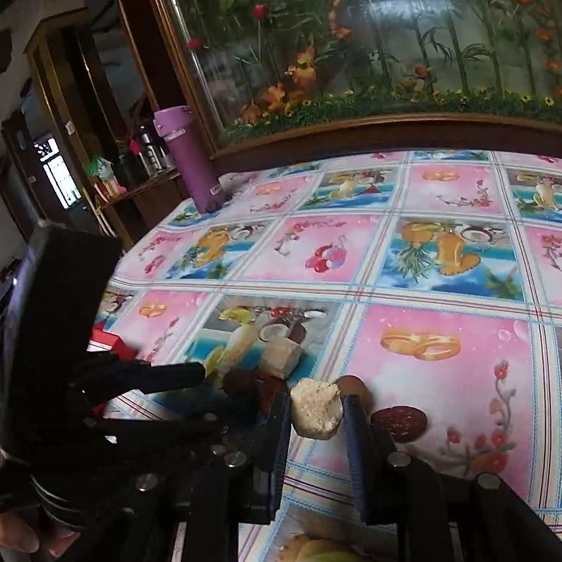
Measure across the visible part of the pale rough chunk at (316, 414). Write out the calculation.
True size ~ 2.4 cm
Edge pixels: (316, 380), (316, 438)
Size in pixels = 438 - 380 = 58 px
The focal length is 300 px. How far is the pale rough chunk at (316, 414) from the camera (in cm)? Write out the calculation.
Depth = focal length * true size / size in pixels = 300 * 2.4 / 58 = 12.4 cm
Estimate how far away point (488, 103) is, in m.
0.766
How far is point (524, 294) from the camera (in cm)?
19.3
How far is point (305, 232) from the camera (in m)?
0.334
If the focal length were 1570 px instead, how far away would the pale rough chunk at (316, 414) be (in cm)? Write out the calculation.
Depth = focal length * true size / size in pixels = 1570 * 2.4 / 58 = 65.0 cm
